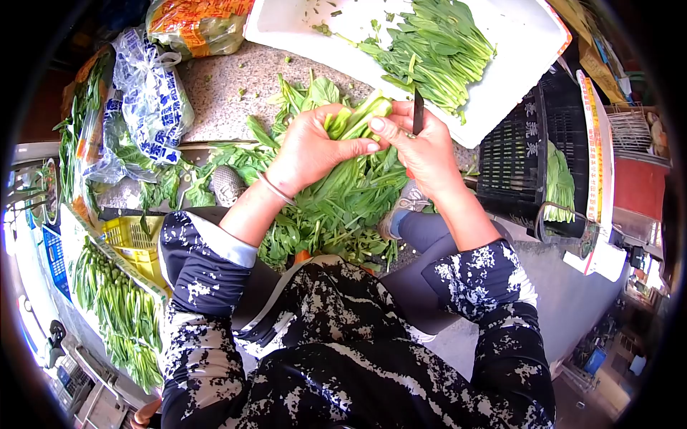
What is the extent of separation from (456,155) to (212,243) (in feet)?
2.20

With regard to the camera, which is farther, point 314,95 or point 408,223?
point 408,223

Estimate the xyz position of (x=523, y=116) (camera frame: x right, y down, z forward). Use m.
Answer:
(0.469, -0.283, 0.378)

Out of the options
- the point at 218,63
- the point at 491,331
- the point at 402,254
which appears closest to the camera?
the point at 491,331

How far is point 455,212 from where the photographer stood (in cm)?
22.2

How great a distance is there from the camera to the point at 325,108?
209 mm

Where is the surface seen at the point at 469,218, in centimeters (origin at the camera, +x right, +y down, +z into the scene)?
(14.1, -0.7, 22.0)

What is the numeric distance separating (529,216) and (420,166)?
0.42 metres

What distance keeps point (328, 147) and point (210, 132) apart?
0.47 meters

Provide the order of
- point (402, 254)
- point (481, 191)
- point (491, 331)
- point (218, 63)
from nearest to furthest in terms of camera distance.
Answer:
1. point (491, 331)
2. point (218, 63)
3. point (481, 191)
4. point (402, 254)

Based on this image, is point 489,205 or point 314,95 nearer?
point 314,95

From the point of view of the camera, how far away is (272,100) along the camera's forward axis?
0.49m

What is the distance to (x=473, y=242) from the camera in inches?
9.07

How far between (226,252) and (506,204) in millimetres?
629

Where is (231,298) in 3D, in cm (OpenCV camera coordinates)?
(-13.3, 8.8, 22.5)

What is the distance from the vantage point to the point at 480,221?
0.730ft

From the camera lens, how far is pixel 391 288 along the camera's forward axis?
1.407 ft

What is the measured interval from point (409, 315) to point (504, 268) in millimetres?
213

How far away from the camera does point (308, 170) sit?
216 millimetres

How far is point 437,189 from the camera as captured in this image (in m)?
0.22

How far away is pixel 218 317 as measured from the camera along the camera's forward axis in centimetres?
22.0

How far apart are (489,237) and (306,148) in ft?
0.76

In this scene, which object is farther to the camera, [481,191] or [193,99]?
[481,191]
